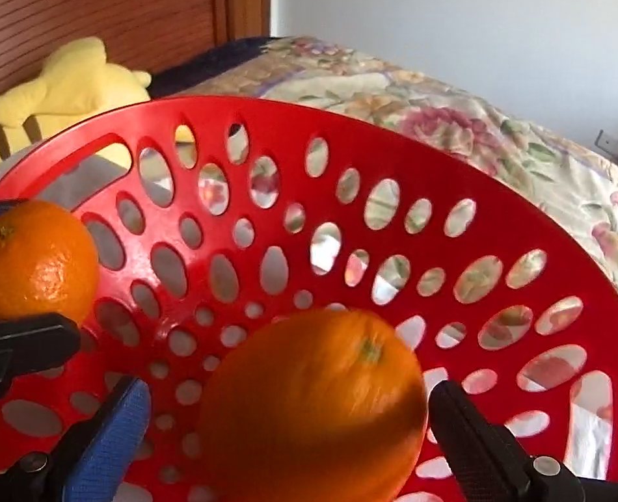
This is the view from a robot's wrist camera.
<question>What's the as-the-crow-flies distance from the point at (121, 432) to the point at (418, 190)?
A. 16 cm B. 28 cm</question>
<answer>A.</answer>
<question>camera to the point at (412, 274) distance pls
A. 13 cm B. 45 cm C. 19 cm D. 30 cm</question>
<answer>C.</answer>
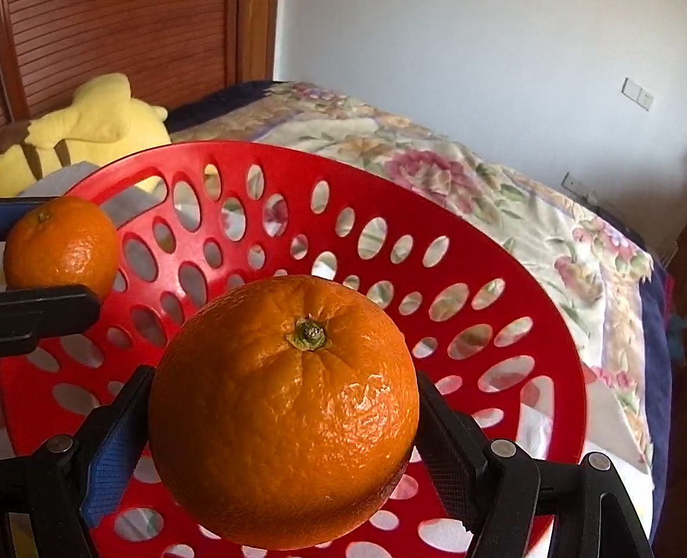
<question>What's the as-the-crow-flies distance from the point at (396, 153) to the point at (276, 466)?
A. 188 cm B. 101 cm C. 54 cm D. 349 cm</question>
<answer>B.</answer>
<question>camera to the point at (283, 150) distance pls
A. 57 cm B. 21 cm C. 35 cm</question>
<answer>B.</answer>
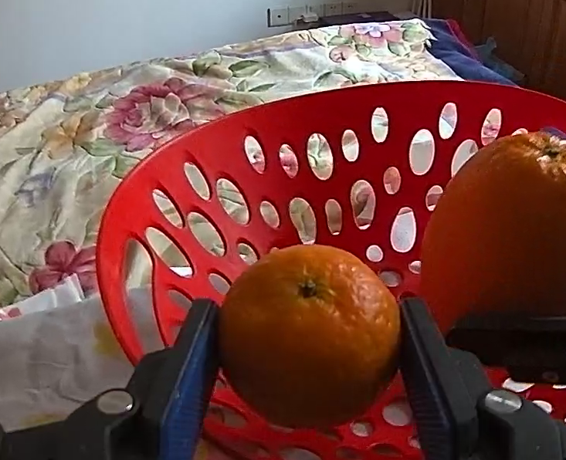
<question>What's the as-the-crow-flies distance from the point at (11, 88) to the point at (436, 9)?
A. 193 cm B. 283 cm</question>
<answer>A.</answer>
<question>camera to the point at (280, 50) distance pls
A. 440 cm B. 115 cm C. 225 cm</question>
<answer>B.</answer>
